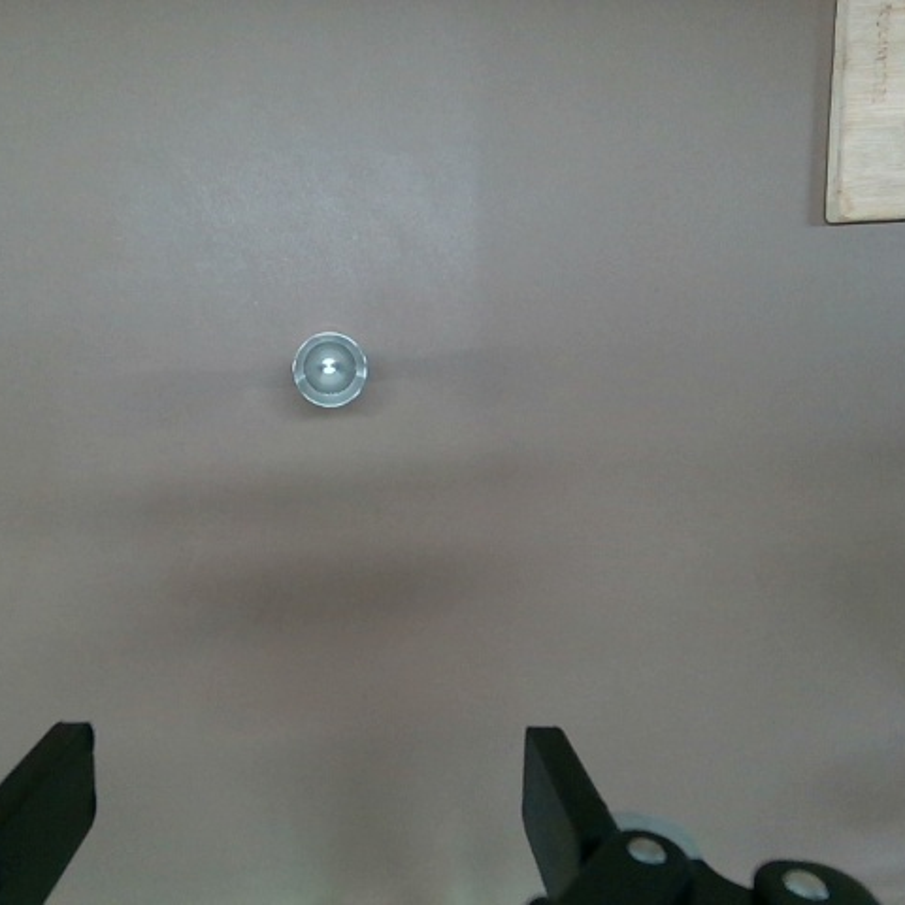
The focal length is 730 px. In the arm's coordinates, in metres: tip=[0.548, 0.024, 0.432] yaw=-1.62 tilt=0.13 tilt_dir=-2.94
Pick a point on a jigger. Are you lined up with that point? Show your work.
Jigger: at (330, 370)
Where the gripper would land: (327, 422)
Gap right in the picture ≈ 0.004 m
Gap up in the picture ≈ 0.049 m
Picture right, in the arm's axes = (cos(yaw), sin(yaw)) = (cos(-1.62), sin(-1.62)) = (-0.049, -0.999)
Picture up, in the arm's axes = (-sin(yaw), cos(yaw)) = (0.999, -0.049)
Move = gap right * picture right + gap up * picture up = 0.004 * (-0.049, -0.999) + 0.049 * (0.999, -0.049) = (0.049, -0.006) m
Goal = tip + move = (0.548, 0.024) + (0.049, -0.006) = (0.597, 0.018) m
Distance to move = sqrt(0.049^2 + (-0.006)^2) = 0.049 m
Lined up (within 0.02 m)? 0.049 >= 0.02, so no
